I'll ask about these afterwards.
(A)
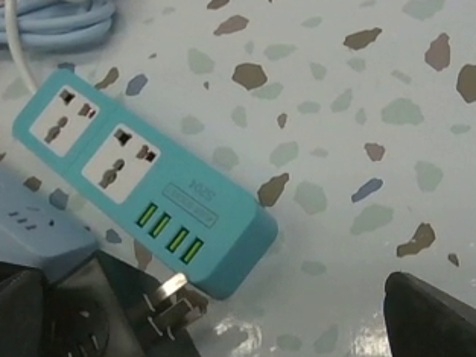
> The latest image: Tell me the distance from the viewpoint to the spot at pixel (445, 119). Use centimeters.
roughly 28.3 cm
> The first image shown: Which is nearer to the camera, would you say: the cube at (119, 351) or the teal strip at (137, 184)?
the cube
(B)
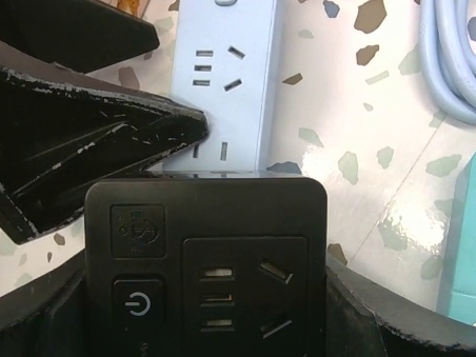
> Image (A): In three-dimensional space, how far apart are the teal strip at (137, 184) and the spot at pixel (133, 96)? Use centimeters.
roughly 8.2 cm
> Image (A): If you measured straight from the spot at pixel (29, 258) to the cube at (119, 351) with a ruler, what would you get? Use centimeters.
roughly 7.9 cm
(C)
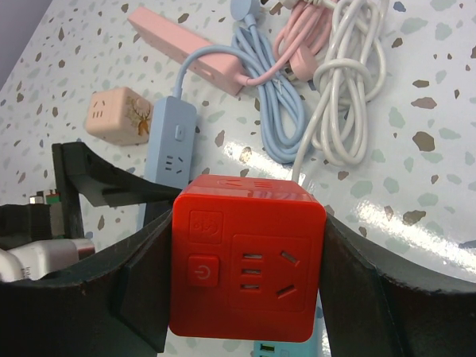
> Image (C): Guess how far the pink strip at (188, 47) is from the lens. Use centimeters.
roughly 36.0 cm
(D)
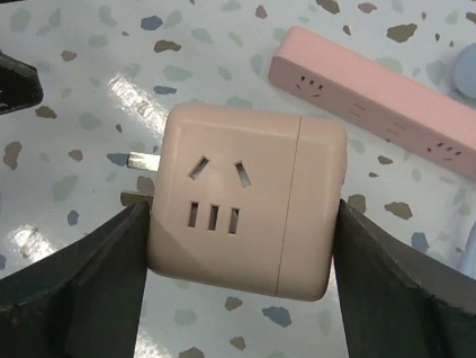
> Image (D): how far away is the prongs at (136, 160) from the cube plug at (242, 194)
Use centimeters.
roughly 18.4 cm
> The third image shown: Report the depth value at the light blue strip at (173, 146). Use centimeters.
roughly 35.0 cm
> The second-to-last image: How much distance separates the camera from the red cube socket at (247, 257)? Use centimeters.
roughly 11.8 cm
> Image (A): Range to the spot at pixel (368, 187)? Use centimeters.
roughly 28.3 cm
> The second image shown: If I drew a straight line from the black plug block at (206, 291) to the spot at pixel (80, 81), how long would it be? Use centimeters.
roughly 8.3 cm
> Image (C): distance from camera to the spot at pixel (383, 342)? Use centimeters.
roughly 6.9 cm
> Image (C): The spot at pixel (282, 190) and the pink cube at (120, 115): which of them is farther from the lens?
the pink cube at (120, 115)
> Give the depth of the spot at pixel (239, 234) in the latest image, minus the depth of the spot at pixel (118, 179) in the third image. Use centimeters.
-9.9 cm
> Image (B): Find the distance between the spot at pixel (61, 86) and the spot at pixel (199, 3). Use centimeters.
roughly 7.9 cm
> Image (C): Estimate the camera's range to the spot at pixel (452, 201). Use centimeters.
roughly 25.7 cm
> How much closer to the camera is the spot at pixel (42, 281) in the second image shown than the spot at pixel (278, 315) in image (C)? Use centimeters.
2.4 cm
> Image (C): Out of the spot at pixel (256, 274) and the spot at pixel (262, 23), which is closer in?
the spot at pixel (256, 274)
